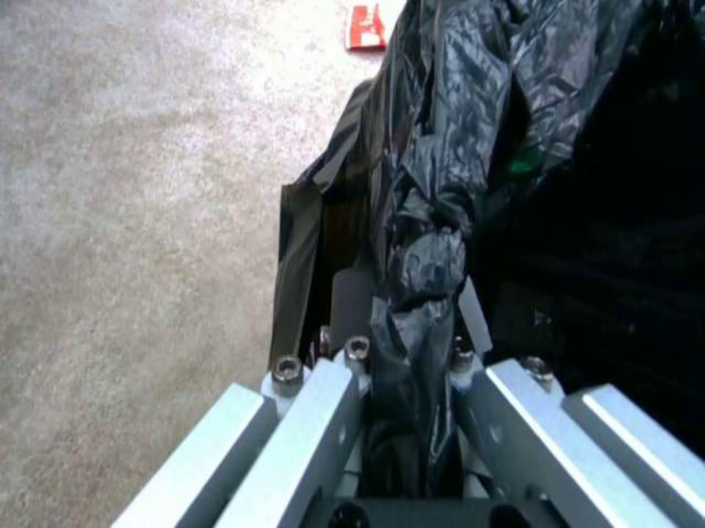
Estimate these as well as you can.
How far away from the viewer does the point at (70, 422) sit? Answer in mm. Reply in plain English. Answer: From the lens, the point at (70, 422) is about 324 mm away.
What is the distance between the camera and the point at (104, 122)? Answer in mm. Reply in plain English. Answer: Seen from the camera, the point at (104, 122) lies at a depth of 500 mm.
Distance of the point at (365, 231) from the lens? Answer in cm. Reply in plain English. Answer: The camera sees the point at (365, 231) at a depth of 13.5 cm.
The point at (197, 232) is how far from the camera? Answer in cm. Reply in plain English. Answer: The point at (197, 232) appears at a camera distance of 45.4 cm.
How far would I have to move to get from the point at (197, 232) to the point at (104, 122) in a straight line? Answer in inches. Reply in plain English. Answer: Taking depth into account, the point at (197, 232) and the point at (104, 122) are 7.8 in apart.
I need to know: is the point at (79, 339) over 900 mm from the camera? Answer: No.
